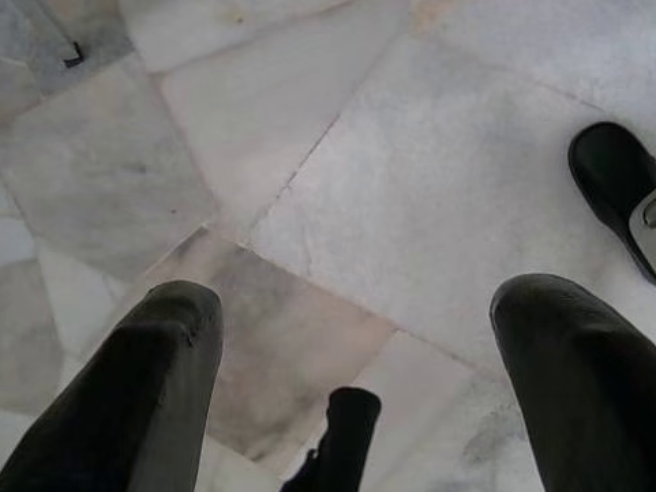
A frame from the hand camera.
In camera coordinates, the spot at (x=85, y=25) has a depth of 0.74 meters.
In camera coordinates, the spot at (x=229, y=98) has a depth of 0.71 meters.
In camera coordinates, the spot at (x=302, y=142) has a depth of 0.70 meters.
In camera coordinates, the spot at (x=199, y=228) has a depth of 0.77 meters.
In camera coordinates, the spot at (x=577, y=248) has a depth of 0.64 meters.
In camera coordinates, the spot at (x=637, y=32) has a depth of 0.58 meters.
